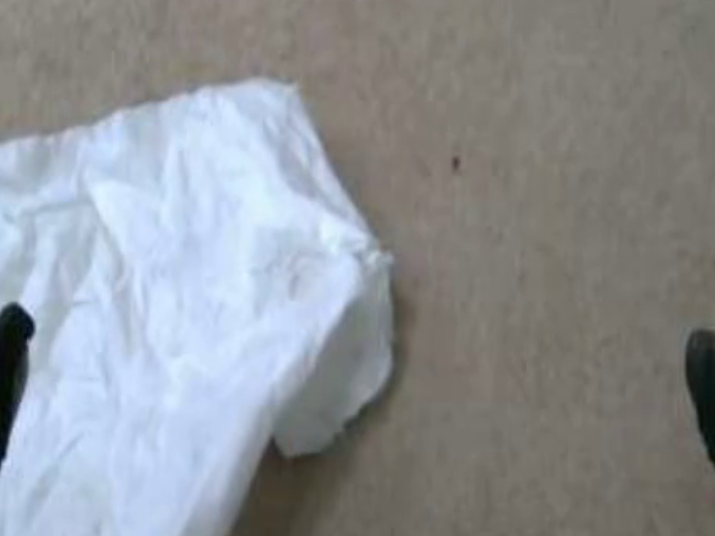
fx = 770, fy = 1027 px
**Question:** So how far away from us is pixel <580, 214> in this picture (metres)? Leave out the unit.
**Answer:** 0.235

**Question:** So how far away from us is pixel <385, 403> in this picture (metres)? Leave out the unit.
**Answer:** 0.205

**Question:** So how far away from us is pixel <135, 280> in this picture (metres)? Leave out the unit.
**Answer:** 0.190

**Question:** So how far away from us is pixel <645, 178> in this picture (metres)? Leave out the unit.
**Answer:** 0.242

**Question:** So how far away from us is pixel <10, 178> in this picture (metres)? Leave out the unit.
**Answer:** 0.203

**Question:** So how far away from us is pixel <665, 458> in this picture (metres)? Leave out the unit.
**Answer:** 0.197

